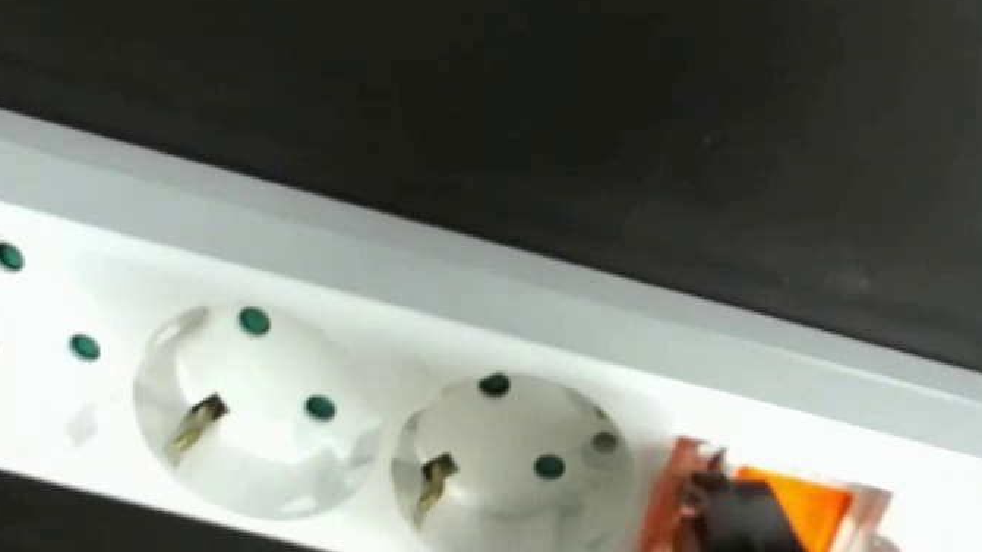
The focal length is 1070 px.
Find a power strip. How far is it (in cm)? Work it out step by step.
Position in the image: (117, 322)
Edges: (255, 532), (343, 204)
Span in the image = √((343 - 255)² + (532 - 204)²) = 340 px
Actual span ≈ 5.9 cm
Distance = focal length · actual span / span in the image = 1070 · 5.9 / 340 = 18.6 cm
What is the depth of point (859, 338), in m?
0.20
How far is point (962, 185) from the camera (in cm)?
18.4
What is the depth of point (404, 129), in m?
0.19
